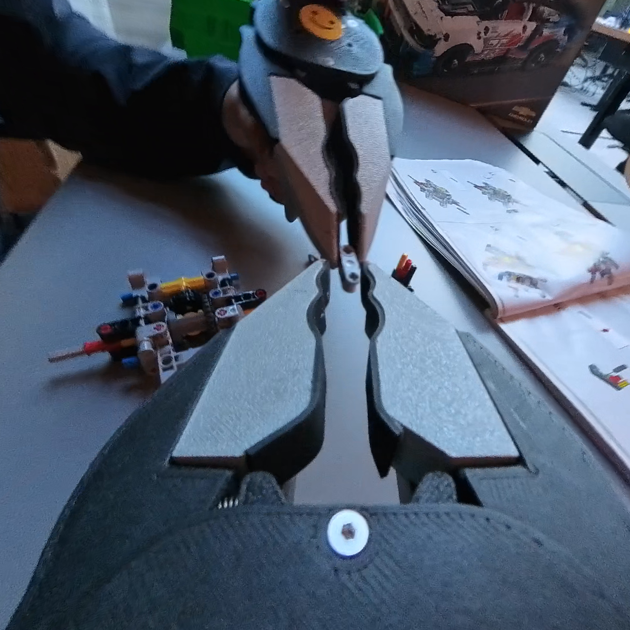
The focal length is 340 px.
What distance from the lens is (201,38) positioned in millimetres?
484

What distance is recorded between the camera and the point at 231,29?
0.47 m

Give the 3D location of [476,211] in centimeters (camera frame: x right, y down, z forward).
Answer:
(17.8, -11.2, 35.2)

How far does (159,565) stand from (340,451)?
141mm

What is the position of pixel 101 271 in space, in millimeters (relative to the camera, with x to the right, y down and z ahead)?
(-141, -29, 244)

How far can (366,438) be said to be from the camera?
0.615 ft

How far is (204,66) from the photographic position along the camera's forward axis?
25.9 centimetres

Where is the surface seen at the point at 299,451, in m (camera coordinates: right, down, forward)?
(-0.002, 0.028, 0.073)

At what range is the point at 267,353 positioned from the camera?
3.52 inches

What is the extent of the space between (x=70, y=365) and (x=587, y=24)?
81.7cm

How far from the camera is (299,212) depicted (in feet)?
0.55

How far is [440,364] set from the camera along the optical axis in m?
0.08

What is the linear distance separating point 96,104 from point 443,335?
33.6 cm

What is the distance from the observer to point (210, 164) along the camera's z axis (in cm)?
30.5

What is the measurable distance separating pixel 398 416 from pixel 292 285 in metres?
0.06

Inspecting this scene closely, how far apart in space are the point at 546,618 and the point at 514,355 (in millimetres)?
228

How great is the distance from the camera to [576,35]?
1.665 ft
